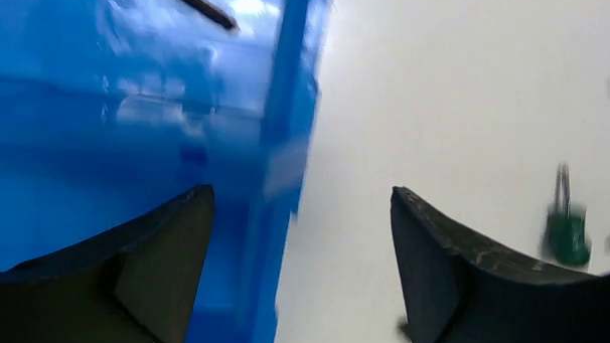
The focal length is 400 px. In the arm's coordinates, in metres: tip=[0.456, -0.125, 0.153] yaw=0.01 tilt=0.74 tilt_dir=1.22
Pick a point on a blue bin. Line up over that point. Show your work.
Blue bin: pixel (135, 102)
Spot straight below the gripper: (265, 156)
Error right in the picture ≈ -0.072 m
Error up in the picture ≈ 0.028 m
Picture right, in the arm's axes = (cos(yaw), sin(yaw)) = (cos(0.01), sin(0.01)) = (1.000, 0.010)
Picture up, in the arm's axes = (-sin(yaw), cos(yaw)) = (-0.010, 1.000)
Move = error right * picture right + error up * picture up = -0.072 * (1.000, 0.010) + 0.028 * (-0.010, 1.000) = (-0.072, 0.027) m
New position = tip + move = (0.456, -0.125) + (-0.072, 0.027) = (0.384, -0.098) m
Distance to move = sqrt((-0.072)^2 + 0.027^2) = 0.077 m
Lined up before moving (within 0.02 m)? 0.077 >= 0.02, so no
